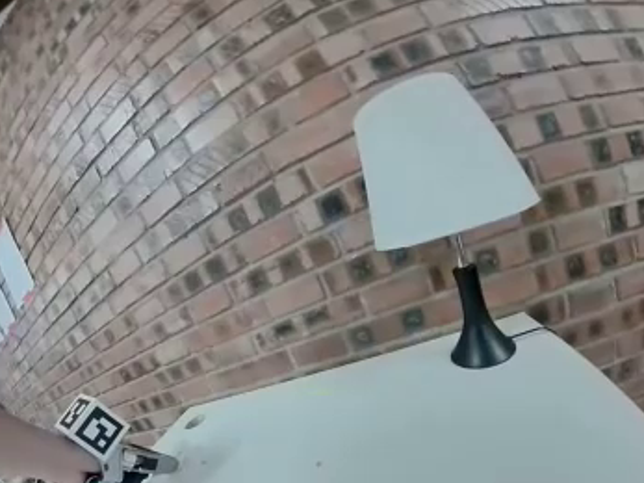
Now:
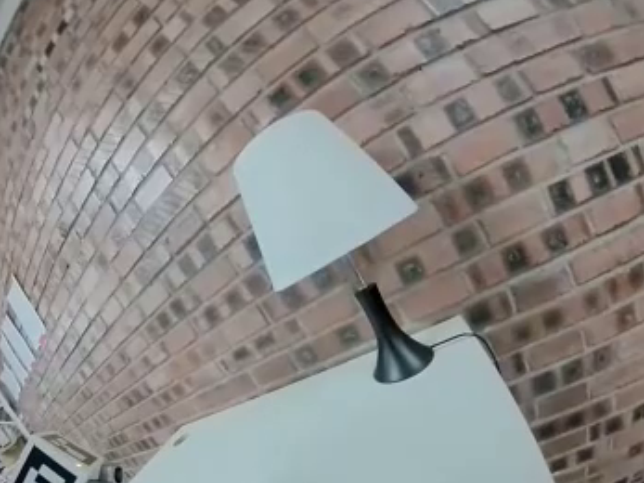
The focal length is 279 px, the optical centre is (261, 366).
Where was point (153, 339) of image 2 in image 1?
[173, 302]
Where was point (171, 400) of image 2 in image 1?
[182, 377]
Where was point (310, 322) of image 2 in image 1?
[374, 300]
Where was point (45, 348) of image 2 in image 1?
[29, 307]
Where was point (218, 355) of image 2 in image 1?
[254, 328]
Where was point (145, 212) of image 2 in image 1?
[195, 153]
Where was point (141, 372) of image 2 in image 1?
[150, 341]
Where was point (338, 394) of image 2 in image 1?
[411, 377]
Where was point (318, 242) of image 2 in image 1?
[466, 201]
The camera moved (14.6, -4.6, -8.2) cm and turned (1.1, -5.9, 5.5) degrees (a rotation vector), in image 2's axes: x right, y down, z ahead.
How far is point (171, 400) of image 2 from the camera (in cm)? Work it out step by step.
Same point in image 1: (182, 377)
Lens distortion: small
Corrected for the turn = (182, 377) rotated by (-1.1, 5.9, -5.5) degrees = (214, 388)
Parallax in x = 214 - 171 = 43 px
Pixels from centre = 214 - 261 = -47 px
Depth = (focal length × move right - pixels from centre × move ahead) / parallax = (279 × 14.6 - (-47) × (-8.2)) / 43 = (4073.4 - 385.4) / 43 = 3688 / 43 = 85.8 cm
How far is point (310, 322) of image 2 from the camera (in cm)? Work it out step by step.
Same point in image 1: (374, 300)
Lens distortion: too large to triangulate
Depth by eye ≈ 54.4 cm
